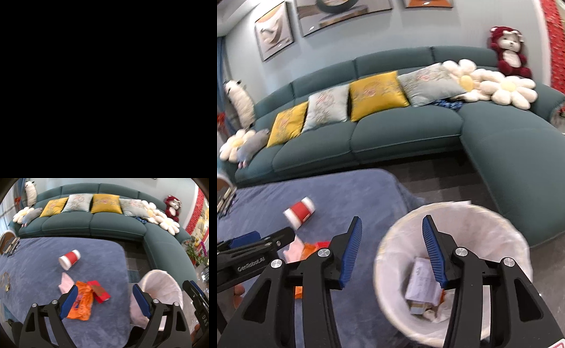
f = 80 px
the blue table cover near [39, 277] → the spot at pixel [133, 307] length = 43.3 centimeters
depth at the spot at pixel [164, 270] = 51.8 centimeters
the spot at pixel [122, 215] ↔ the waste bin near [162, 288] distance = 98.9 centimeters
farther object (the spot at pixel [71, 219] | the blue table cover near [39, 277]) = the spot at pixel [71, 219]
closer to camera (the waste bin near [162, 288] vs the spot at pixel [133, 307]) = the spot at pixel [133, 307]
